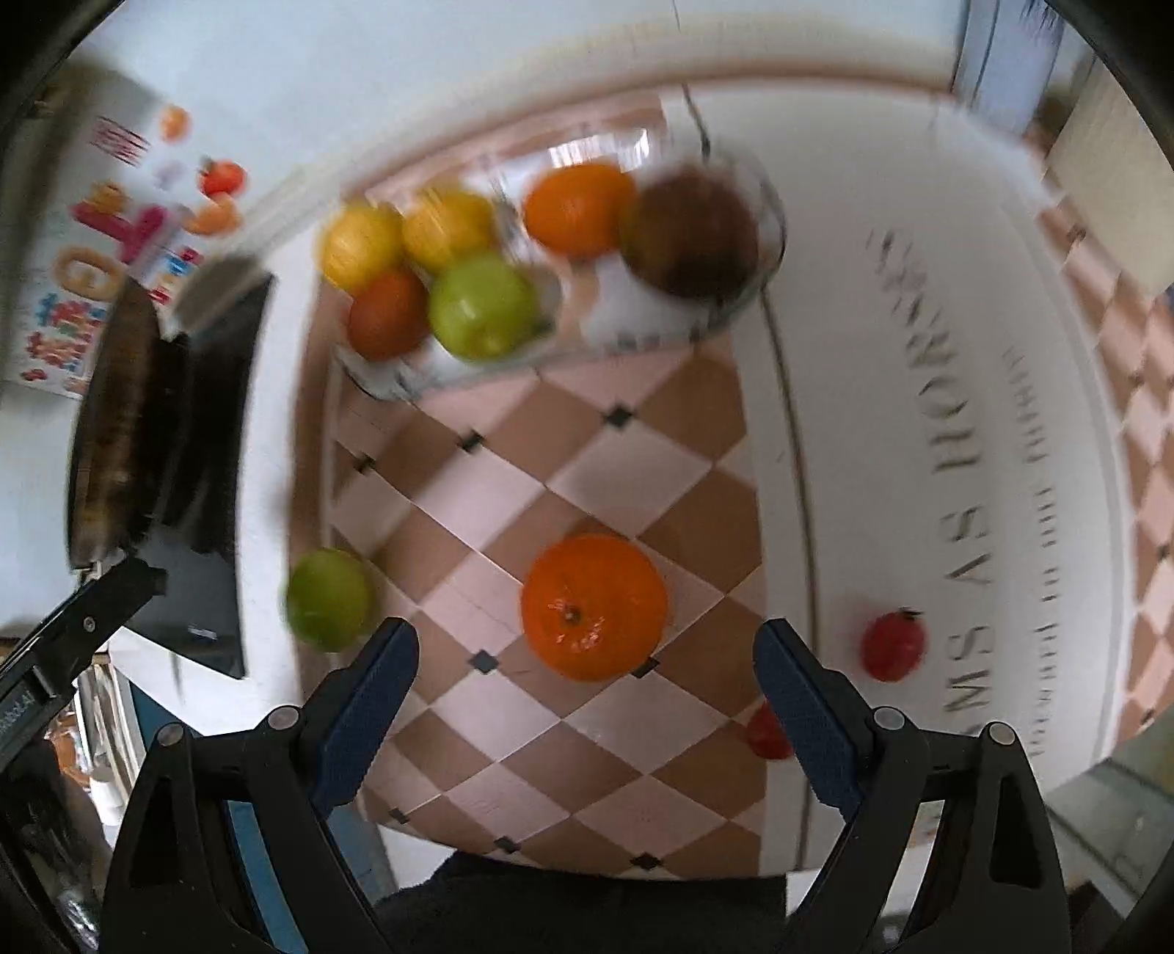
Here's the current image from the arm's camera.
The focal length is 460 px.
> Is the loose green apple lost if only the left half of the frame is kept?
no
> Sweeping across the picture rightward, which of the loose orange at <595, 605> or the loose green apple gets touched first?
the loose green apple
